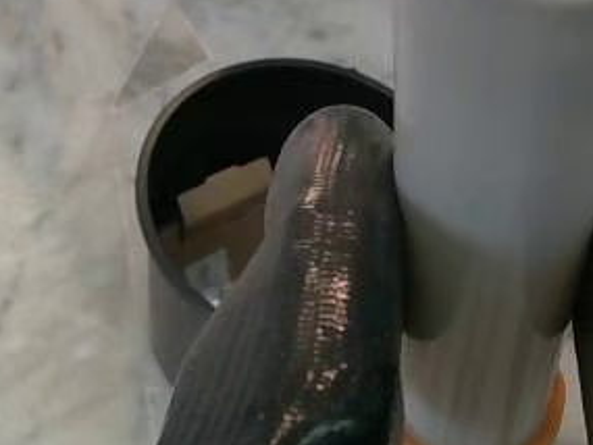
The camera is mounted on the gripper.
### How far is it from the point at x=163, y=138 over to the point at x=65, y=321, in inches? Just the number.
10.7

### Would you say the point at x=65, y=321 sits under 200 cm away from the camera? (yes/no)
Yes.

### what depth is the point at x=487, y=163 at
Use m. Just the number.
0.068

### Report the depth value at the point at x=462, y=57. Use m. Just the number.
0.063

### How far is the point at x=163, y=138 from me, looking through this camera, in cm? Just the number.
73.9

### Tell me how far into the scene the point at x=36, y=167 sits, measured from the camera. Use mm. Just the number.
985

